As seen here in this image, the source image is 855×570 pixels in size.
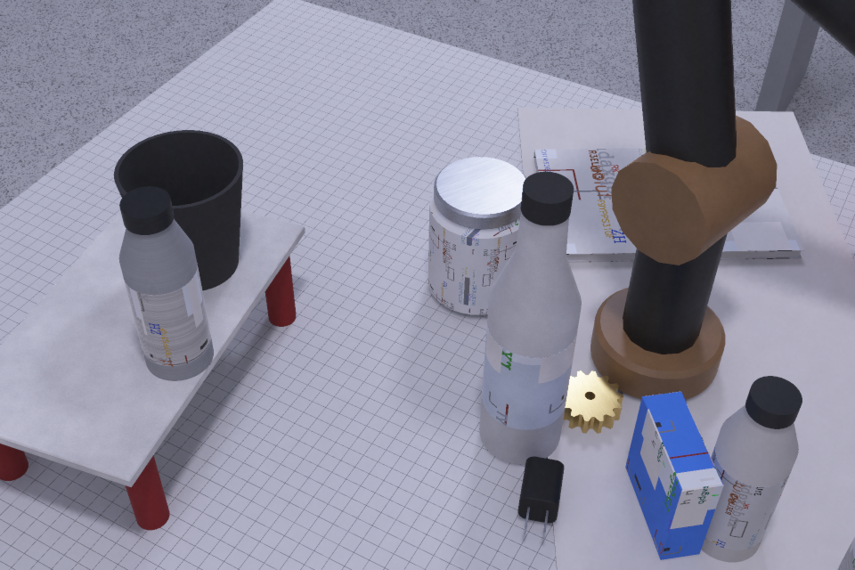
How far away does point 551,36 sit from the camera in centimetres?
292.4

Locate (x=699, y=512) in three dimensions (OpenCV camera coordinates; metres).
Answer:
(0.173, 0.144, 0.672)

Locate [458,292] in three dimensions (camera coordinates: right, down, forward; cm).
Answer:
(2.5, 0.6, 85.1)

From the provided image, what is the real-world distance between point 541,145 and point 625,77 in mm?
1844

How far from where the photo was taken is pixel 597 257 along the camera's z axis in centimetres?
91.5

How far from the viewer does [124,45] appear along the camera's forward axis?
2866 millimetres

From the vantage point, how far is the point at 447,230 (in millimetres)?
813

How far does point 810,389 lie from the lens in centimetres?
81.5

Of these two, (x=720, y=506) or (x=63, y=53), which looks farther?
(x=63, y=53)

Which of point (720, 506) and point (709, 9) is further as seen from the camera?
point (720, 506)

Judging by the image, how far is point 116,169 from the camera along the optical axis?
28.64 inches

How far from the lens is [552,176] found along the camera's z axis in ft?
2.064

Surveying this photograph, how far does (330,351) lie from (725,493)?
0.327 metres

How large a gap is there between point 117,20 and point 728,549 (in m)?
2.662

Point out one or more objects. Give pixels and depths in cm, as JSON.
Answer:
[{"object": "bottle", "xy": [753, 468], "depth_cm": 63.7}]

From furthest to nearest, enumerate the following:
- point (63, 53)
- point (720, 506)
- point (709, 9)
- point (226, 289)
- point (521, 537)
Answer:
point (63, 53), point (226, 289), point (521, 537), point (720, 506), point (709, 9)

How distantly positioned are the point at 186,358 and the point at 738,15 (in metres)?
2.674

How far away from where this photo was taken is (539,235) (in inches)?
24.79
